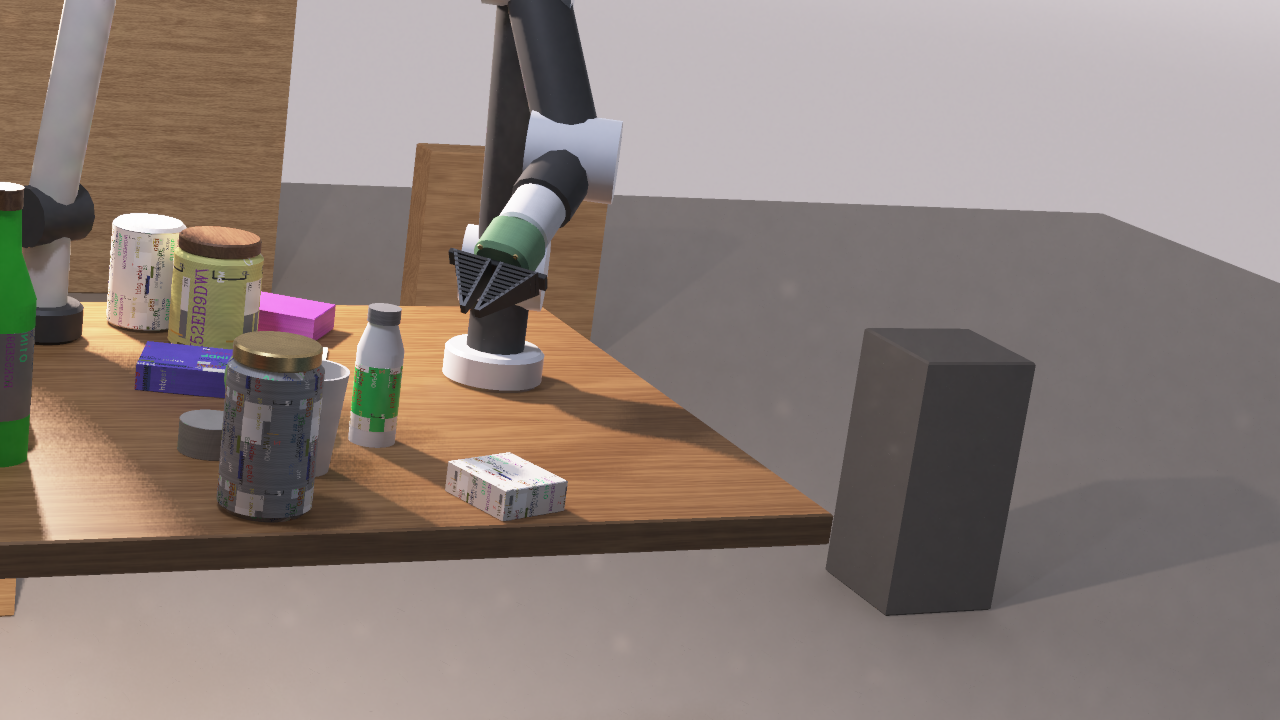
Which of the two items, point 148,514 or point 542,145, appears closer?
point 148,514

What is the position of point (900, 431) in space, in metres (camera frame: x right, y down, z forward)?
(0.452, 0.124, 3.808)

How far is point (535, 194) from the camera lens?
195.8 cm

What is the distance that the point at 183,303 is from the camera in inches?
85.83

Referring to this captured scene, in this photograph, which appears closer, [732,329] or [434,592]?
[434,592]

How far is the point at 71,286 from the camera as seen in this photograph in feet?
16.997

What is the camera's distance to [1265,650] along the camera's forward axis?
3.938 m

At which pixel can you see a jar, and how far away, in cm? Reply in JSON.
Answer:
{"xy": [270, 426], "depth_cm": 174.2}

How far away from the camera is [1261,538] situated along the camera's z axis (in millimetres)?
4567

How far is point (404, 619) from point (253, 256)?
4.825 ft

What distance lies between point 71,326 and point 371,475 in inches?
17.15

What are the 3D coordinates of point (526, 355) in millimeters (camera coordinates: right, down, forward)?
(-115, -5, 2222)

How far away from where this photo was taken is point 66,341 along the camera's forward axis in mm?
2167

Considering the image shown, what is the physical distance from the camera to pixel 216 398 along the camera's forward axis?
2066mm

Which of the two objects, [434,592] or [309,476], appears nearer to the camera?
[309,476]

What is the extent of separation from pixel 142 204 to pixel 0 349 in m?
3.494

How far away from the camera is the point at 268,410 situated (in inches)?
68.43

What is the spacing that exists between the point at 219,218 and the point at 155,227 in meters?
3.113
